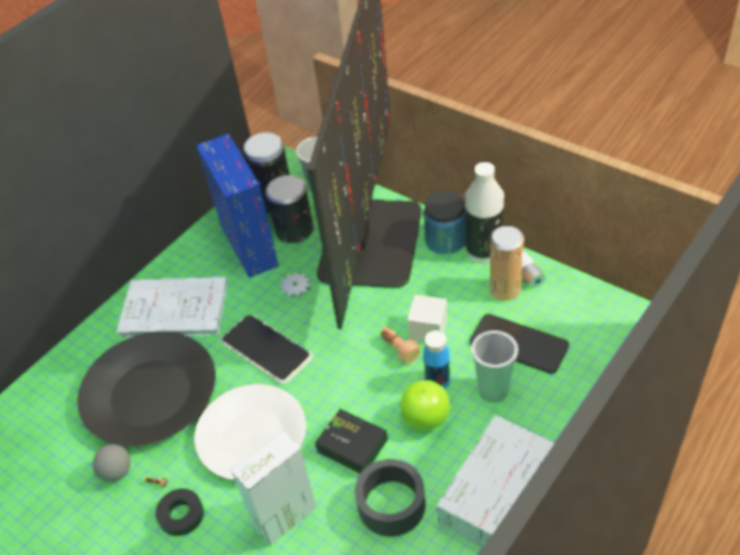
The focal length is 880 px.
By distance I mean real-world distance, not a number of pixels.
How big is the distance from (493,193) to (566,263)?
369 mm

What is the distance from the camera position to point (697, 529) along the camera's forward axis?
2.06 meters

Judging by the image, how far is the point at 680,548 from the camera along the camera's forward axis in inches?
79.86

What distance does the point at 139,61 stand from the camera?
1592 mm

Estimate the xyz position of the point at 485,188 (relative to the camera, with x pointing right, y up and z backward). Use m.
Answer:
(0.191, 0.146, -1.466)

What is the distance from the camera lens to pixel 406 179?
6.267 feet

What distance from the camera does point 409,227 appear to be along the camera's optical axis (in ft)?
5.39

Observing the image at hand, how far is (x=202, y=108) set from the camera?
177.4 cm

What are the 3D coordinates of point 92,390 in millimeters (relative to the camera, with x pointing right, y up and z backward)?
(-457, -187, -1447)

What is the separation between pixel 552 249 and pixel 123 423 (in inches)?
35.00

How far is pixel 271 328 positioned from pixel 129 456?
12.62 inches

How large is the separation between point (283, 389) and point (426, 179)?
63.8 cm

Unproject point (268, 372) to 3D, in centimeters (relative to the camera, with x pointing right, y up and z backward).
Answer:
(-16.7, -15.6, -145.0)

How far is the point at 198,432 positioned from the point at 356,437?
0.25 m

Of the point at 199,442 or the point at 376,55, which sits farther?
the point at 376,55

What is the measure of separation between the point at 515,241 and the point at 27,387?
0.85m

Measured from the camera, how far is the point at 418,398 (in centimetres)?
131.4

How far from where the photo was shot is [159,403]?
56.36 inches

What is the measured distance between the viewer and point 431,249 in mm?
1603
